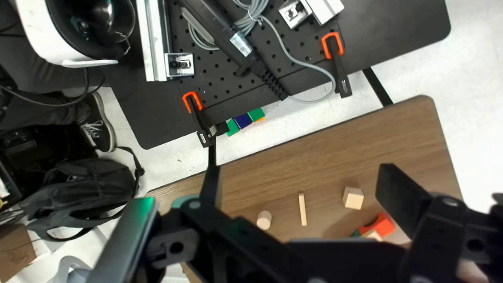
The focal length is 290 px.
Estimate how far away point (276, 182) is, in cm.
60.6
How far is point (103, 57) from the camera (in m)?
0.49
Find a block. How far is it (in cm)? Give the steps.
Position in the image: (353, 193)
Opposite edges: (351, 208), (355, 188)
Size in the image = √((355 - 351)² + (208 - 188)²) = 20 px
Real size ≈ 4.2 cm
Distance = focal length × real size / size in the image = 290 × 4.2 / 20 = 60.9 cm
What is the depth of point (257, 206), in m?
0.63
